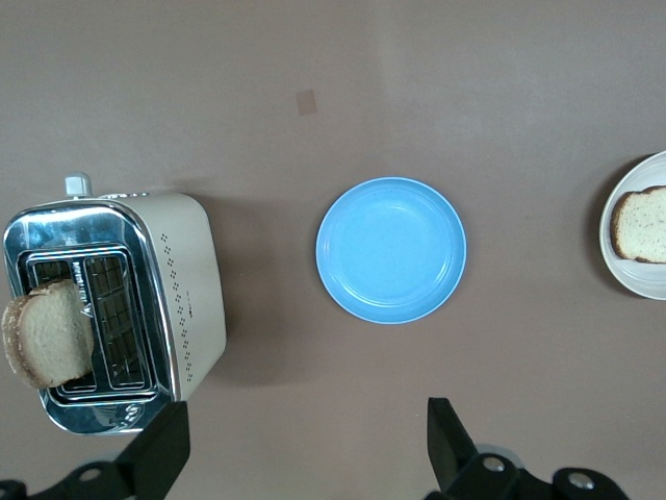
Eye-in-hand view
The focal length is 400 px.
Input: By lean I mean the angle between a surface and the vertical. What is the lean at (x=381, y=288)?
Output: 89°
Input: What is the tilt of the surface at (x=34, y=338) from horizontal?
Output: 74°
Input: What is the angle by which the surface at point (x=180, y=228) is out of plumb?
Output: 0°
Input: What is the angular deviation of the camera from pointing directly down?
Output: 10°
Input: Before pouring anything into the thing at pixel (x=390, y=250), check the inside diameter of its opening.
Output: 184 millimeters
